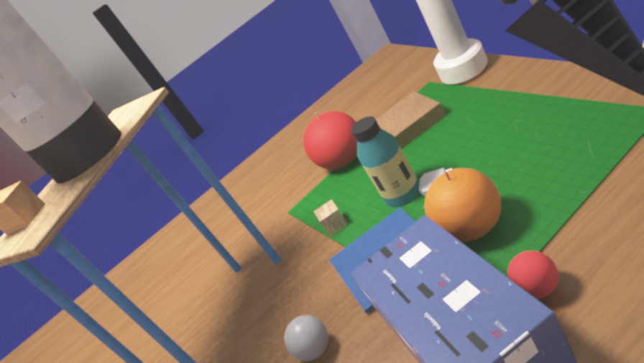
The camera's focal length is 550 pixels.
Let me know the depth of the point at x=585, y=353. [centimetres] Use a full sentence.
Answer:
In this image, the depth of the point at x=585, y=353 is roughly 41.3 centimeters.
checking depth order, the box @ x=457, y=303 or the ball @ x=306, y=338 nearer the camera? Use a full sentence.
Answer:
Of the box @ x=457, y=303 and the ball @ x=306, y=338, the one in front from the camera's view is the box.
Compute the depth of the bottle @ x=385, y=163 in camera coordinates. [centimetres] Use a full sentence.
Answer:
The picture puts the bottle @ x=385, y=163 at a depth of 61.7 centimeters.
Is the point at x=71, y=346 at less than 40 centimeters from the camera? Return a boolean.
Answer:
false
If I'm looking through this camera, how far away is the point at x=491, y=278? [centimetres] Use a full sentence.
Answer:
The z-distance from the camera to the point at x=491, y=278 is 42.6 centimeters.
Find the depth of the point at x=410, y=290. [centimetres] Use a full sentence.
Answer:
The depth of the point at x=410, y=290 is 45.9 centimeters.
